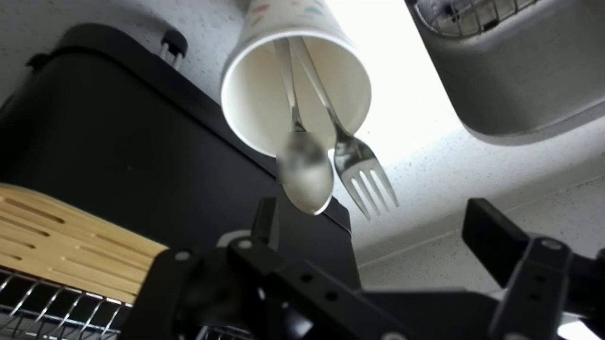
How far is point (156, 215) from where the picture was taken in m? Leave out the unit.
0.173
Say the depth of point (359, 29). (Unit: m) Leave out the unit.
0.290
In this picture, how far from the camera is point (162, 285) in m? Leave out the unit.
0.093
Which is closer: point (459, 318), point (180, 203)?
point (459, 318)
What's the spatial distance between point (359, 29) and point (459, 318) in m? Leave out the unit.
0.257
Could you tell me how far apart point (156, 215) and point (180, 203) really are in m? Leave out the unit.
0.019
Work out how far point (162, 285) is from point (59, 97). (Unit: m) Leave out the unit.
0.130
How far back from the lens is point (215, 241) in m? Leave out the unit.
0.198
